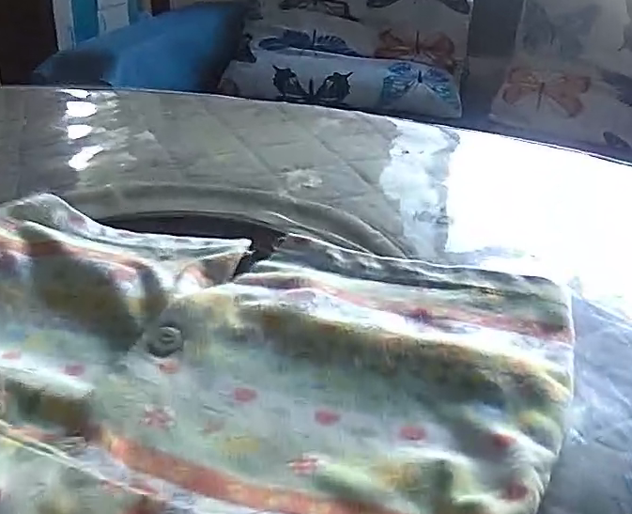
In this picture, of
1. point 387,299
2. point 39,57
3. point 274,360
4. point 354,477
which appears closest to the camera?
point 354,477

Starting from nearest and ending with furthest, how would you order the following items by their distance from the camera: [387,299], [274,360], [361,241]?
1. [274,360]
2. [387,299]
3. [361,241]

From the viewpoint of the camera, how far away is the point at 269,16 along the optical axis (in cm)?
186.6

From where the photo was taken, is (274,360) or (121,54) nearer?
(274,360)

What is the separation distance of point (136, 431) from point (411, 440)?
102mm

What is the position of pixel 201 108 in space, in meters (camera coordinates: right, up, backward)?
(-0.101, 0.137, -0.619)

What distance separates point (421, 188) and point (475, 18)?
1.48 m

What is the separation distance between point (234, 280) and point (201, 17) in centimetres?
163.1

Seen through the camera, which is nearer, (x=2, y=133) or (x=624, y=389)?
(x=624, y=389)

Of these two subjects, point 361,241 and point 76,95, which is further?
point 76,95

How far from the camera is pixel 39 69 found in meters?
1.52

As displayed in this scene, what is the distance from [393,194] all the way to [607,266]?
141 millimetres

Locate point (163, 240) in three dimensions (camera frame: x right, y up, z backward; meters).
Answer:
(-0.086, 0.011, -0.392)

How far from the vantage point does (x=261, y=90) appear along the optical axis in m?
1.71

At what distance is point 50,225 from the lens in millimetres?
393

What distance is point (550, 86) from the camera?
1639mm

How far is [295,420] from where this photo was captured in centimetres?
25.7

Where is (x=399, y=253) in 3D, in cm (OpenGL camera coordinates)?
(4.5, 0.3, -37.4)

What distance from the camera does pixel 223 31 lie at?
1.85 m

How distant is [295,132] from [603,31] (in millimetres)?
1345

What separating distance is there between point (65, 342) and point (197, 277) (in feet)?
0.24

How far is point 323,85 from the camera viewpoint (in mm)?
1688

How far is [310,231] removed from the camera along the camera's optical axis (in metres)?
0.40
